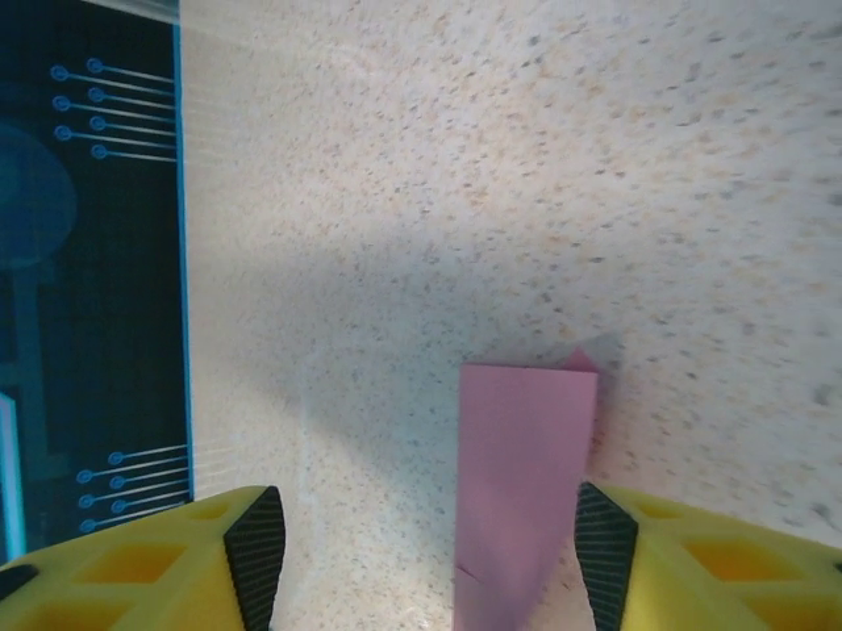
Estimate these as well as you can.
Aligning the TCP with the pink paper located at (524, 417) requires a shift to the right.
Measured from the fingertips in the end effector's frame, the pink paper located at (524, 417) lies 42 mm to the right, 65 mm down and 115 mm forward.
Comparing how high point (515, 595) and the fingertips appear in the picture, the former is lower.
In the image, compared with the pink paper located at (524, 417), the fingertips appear lower.
